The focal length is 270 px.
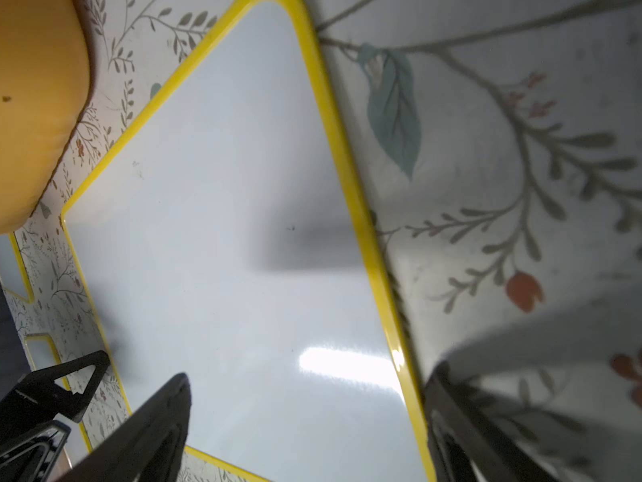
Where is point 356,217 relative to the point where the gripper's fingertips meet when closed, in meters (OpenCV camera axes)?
(0.016, -0.057, 0.001)

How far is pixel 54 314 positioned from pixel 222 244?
39.6 cm

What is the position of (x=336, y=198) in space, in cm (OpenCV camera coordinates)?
(0.6, -1.5, 10.0)

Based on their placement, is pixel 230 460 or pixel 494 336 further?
pixel 230 460

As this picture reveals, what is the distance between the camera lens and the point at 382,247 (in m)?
0.095

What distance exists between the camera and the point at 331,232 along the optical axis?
105mm

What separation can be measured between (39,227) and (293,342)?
0.377 metres

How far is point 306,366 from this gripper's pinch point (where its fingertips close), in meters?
0.032

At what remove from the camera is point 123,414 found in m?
0.292

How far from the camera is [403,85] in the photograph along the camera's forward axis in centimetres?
8.1

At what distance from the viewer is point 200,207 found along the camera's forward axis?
0.468ft

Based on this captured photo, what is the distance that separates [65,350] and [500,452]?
51.5 cm

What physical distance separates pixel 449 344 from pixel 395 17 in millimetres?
95

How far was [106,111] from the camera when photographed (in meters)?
0.172

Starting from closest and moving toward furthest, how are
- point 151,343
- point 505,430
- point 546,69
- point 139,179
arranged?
point 546,69 → point 505,430 → point 139,179 → point 151,343

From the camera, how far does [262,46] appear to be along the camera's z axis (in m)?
0.102

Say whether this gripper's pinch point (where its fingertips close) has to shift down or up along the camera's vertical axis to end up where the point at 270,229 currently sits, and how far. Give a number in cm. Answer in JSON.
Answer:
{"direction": "up", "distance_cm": 5.4}

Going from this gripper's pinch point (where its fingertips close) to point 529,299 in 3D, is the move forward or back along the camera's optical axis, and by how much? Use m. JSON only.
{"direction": "back", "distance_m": 0.019}

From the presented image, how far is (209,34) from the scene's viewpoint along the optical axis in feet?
0.375

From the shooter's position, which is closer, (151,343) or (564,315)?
(564,315)

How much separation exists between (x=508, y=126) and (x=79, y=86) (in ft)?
0.757

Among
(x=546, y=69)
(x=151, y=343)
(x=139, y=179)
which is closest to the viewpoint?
(x=546, y=69)

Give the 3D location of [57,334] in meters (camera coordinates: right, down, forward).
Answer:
(-0.377, 0.124, 0.373)

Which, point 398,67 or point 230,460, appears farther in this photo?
point 230,460

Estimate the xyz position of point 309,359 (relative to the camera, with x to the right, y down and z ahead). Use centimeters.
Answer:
(-0.6, 5.1, 12.5)

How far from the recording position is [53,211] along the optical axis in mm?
271

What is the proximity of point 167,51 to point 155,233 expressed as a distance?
3.93 inches
